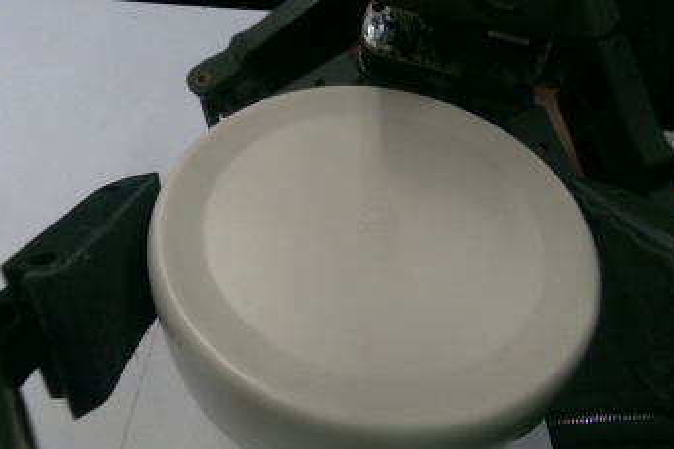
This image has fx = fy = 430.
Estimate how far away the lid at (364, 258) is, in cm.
7.4
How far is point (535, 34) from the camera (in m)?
0.103
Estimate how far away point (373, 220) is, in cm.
7.7
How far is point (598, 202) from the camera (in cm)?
8.2
